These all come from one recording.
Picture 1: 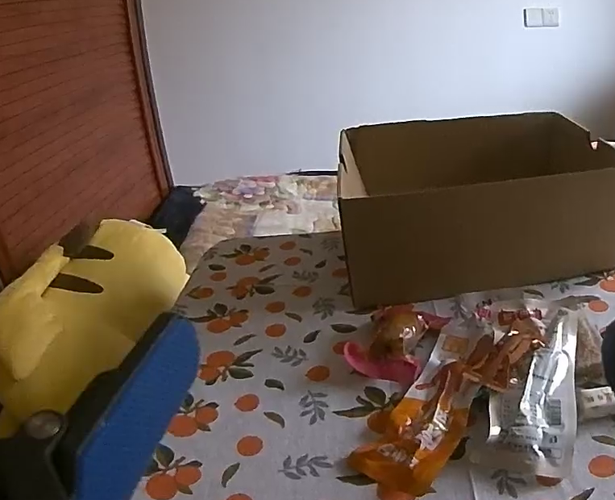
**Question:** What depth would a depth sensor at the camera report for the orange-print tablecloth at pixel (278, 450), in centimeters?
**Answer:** 35.4 cm.

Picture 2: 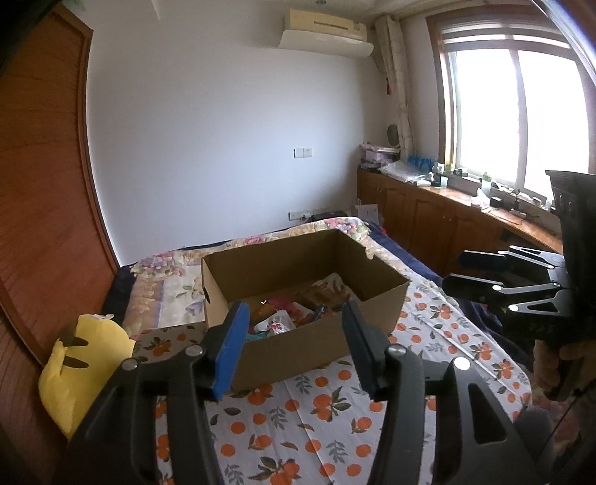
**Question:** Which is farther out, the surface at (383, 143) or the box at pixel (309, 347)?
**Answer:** The surface at (383, 143).

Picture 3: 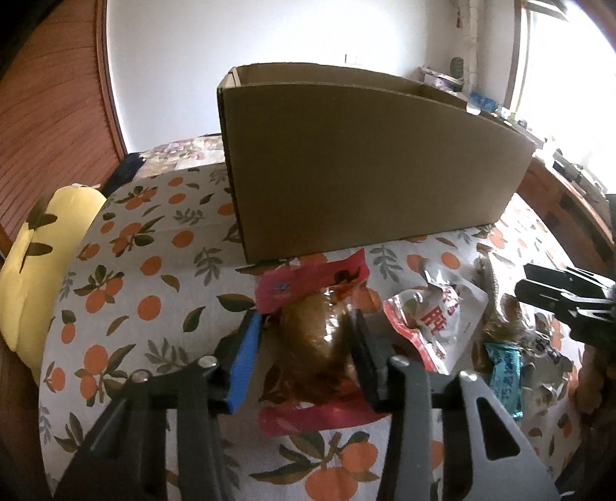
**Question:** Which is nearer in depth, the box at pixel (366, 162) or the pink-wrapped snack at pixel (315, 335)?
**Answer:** The pink-wrapped snack.

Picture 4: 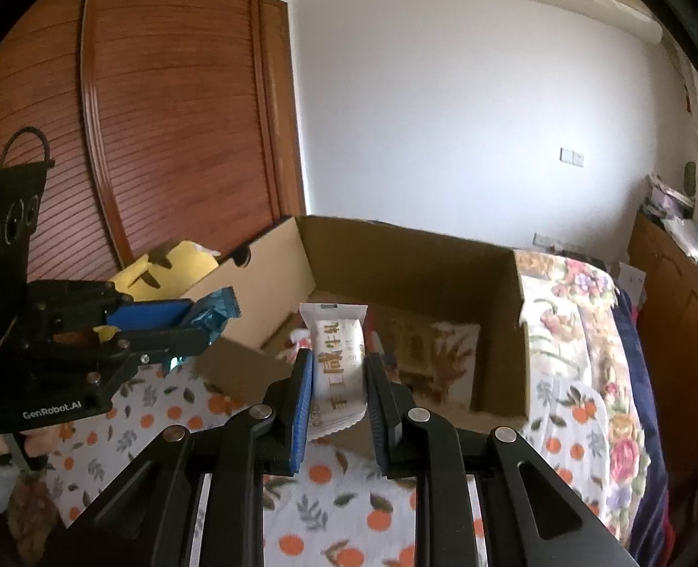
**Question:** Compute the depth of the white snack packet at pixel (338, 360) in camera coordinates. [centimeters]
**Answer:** 11.3 cm.

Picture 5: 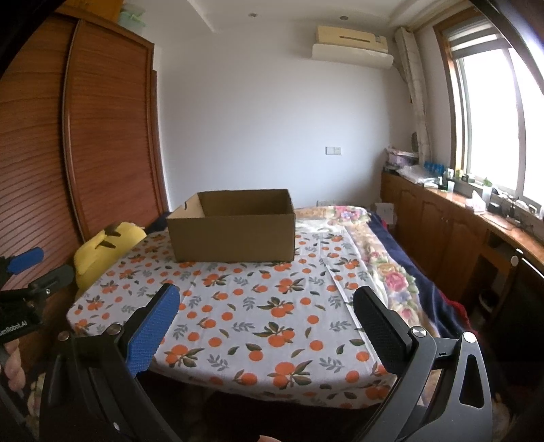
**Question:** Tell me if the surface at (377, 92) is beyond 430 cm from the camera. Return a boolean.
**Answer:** False

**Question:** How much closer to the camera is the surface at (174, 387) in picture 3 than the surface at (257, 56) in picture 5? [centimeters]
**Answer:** 164.7 cm.

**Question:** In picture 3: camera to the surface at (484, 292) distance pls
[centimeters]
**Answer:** 14.3 cm.

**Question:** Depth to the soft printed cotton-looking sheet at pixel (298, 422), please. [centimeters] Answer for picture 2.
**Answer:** 25.1 cm.

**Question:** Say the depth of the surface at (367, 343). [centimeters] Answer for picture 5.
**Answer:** 26.5 cm.

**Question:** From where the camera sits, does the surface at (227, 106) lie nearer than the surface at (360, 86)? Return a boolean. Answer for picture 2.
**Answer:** True

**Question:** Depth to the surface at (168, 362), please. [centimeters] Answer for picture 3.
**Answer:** 11.7 cm.

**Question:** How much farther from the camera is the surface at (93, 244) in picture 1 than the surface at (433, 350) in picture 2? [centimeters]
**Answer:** 41.2 cm.

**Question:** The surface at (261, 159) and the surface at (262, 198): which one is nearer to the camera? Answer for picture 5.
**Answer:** The surface at (262, 198).

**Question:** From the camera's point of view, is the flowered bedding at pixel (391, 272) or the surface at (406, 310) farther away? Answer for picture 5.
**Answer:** The flowered bedding at pixel (391, 272).

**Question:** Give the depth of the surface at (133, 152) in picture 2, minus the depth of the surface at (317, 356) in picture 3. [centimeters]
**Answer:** 137.5 cm.

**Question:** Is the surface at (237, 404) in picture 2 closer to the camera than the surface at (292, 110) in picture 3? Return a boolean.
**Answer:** False

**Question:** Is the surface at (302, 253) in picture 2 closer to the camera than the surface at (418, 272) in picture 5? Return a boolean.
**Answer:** True

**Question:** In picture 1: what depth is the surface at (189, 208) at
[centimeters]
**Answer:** 130.0 cm.

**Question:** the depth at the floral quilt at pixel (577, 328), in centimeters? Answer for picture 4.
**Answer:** 68.5 cm.

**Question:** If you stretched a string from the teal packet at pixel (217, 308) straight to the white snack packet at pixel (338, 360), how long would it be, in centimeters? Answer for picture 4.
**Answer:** 7.5 cm.

